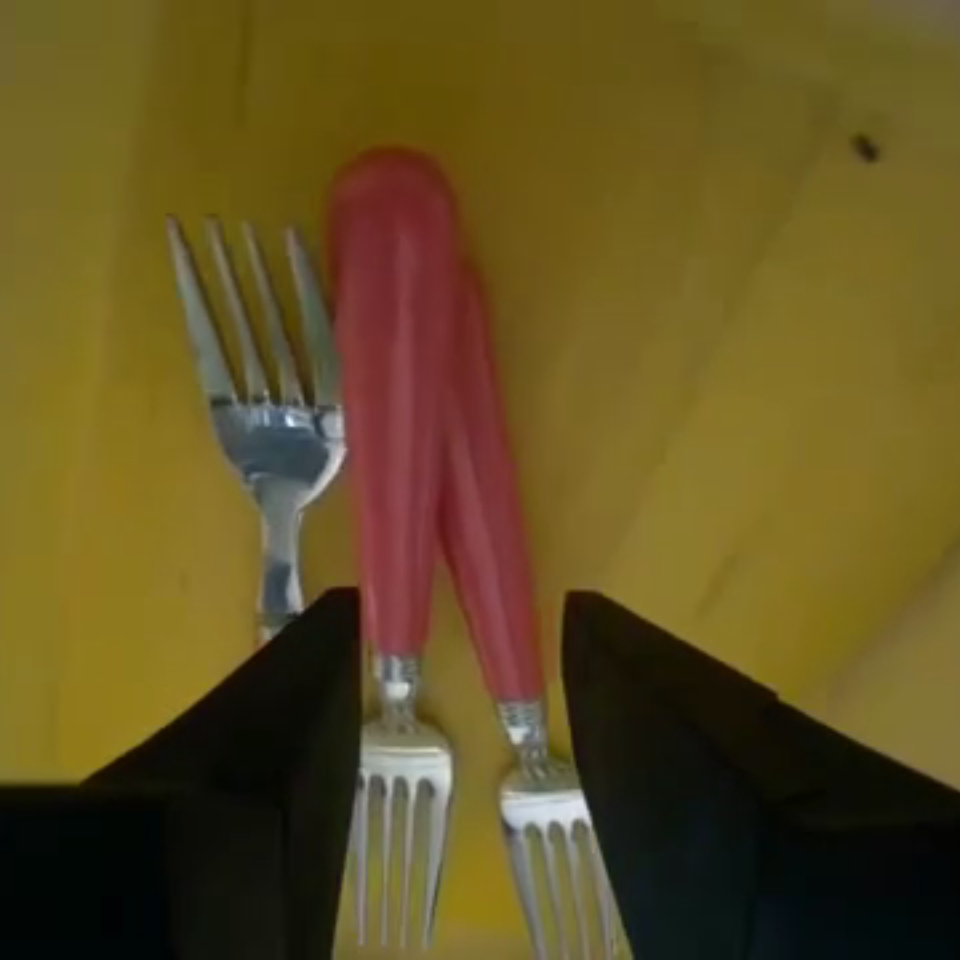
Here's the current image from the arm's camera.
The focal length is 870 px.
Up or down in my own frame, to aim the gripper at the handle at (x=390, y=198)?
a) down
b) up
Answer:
b)
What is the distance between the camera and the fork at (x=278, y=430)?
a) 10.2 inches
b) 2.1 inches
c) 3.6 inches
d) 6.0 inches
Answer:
d)
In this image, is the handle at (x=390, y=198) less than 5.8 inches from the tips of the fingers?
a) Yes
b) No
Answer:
a)
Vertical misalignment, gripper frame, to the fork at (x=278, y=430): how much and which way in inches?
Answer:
0.5 inches up
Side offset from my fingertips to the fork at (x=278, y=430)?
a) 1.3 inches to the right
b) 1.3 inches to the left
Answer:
b)
